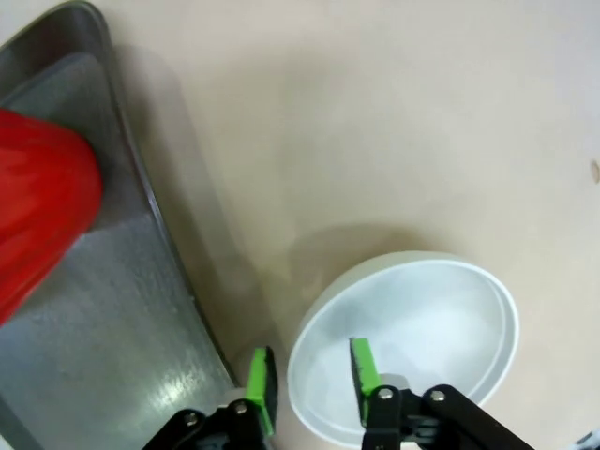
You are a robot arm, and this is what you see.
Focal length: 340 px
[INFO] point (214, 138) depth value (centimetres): 15
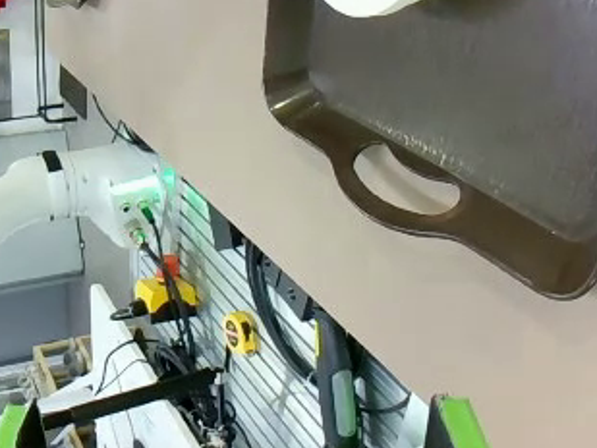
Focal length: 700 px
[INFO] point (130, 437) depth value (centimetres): 137
